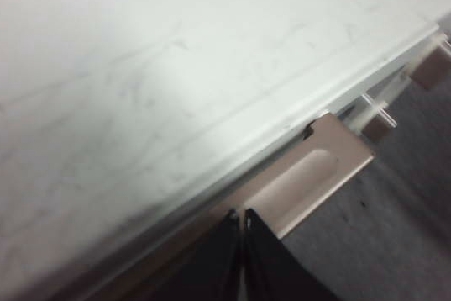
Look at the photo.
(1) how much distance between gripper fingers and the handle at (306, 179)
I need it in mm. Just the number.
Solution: 26
